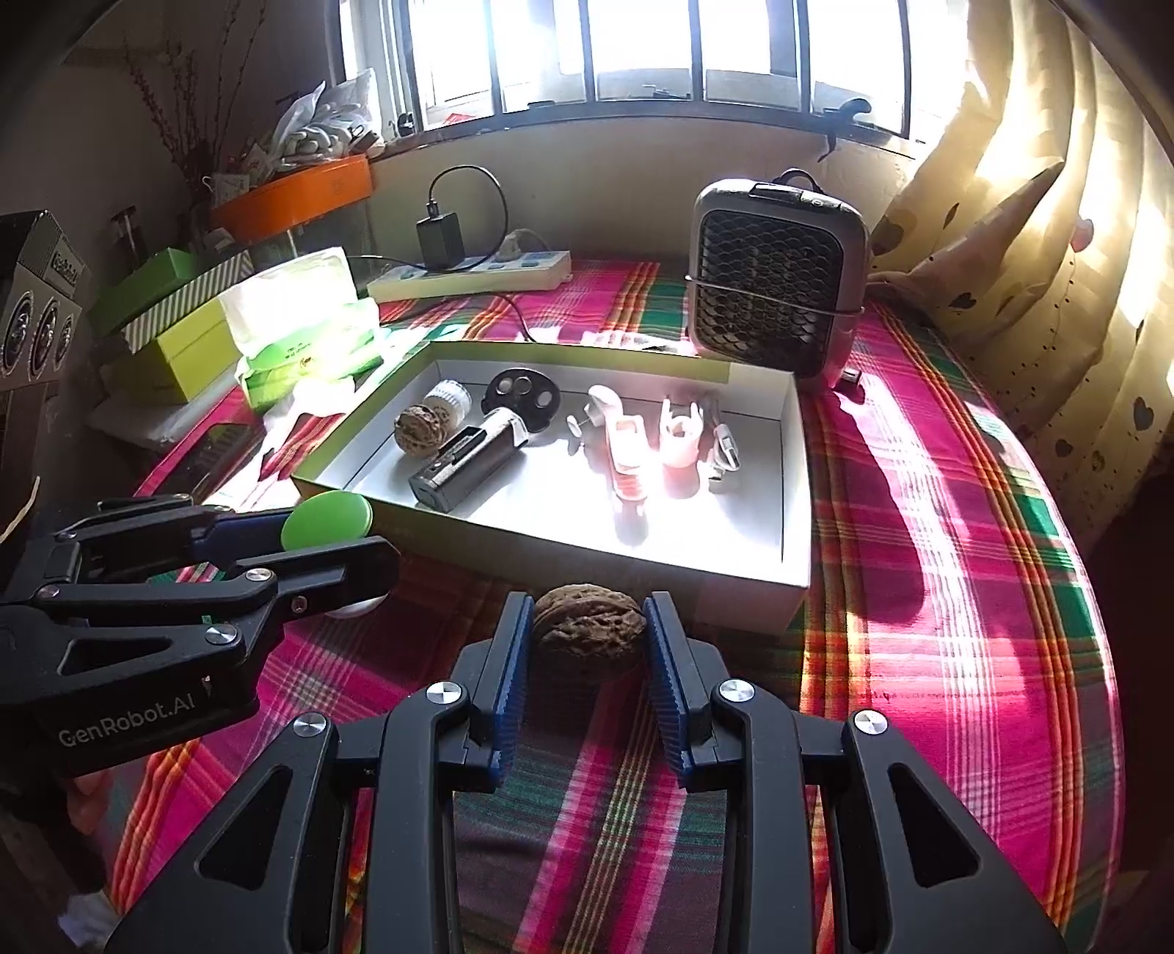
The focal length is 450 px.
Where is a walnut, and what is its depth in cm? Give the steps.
Location: (588, 630)
Edges: (533, 625), (644, 640)
Apparent span = sqrt((644 - 533)^2 + (640 - 625)^2) = 112 px
True span: about 2.8 cm
Depth = focal length * true span / apparent span = 450 * 2.8 / 112 = 11.2 cm
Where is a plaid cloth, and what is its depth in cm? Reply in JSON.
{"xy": [952, 610], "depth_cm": 15.3}
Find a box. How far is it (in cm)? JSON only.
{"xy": [731, 555], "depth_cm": 19.1}
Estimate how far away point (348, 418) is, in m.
0.23
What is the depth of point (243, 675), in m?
0.06
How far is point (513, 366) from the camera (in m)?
0.29
